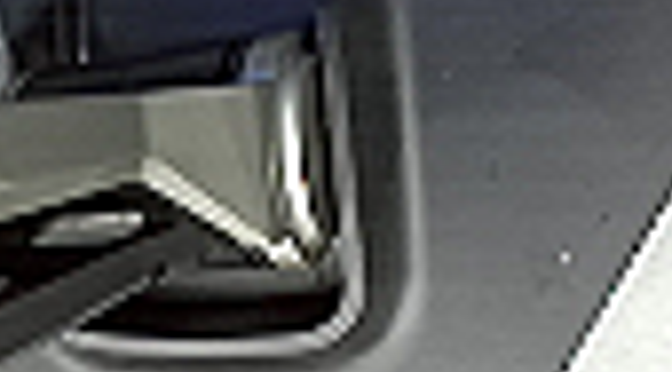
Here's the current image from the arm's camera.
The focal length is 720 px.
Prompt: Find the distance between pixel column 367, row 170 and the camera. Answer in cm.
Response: about 39.5 centimeters

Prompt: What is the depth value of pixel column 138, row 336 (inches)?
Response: about 17.4 inches

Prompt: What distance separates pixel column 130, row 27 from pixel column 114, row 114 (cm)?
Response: about 24.6 centimeters

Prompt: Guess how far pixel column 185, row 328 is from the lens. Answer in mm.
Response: about 432 millimeters

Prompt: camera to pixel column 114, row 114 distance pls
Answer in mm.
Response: about 238 millimeters

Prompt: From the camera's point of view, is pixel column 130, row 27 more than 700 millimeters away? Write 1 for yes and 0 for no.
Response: 0

